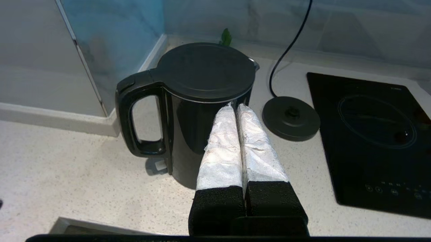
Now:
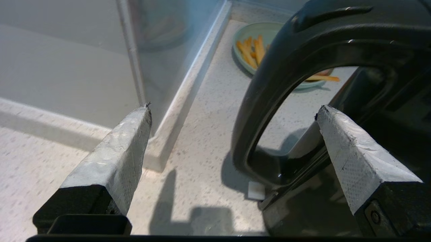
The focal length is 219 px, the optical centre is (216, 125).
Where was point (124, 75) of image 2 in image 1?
[86, 84]
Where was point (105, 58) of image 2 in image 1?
[77, 77]
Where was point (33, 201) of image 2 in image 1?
[46, 156]
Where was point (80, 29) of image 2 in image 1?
[65, 66]
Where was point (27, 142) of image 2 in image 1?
[39, 129]
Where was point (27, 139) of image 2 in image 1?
[39, 128]
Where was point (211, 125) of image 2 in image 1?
[148, 112]
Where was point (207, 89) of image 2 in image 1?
hidden
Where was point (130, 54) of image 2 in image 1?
[87, 74]
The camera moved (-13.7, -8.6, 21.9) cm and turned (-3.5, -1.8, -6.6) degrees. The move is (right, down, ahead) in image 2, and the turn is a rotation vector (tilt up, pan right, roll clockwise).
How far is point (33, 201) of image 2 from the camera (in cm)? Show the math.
Match in image 1: (46, 156)
Lens distortion: small
Without the rotation = (46, 156) rotated by (3.5, 1.8, 6.6) degrees = (56, 123)
Shift in y = 123 − 201 = -78 px
Pixels from centre = 123 − 125 = -2 px
Depth = (focal length × move down − pixels from centre × move ahead) / shift = (219 × (-8.6) − (-2) × 21.9) / (-78) = (-1883.4 − (-43.8)) / (-78) = -1839.6 / (-78) = 23.6 cm
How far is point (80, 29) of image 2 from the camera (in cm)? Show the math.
Match in image 1: (65, 66)
Lens distortion: small
Without the rotation = (65, 66) rotated by (3.5, 1.8, 6.6) degrees = (80, 36)
Shift in y = 36 − 29 = 7 px, too small to triangulate
Depth by eye ≈ 15.0 cm
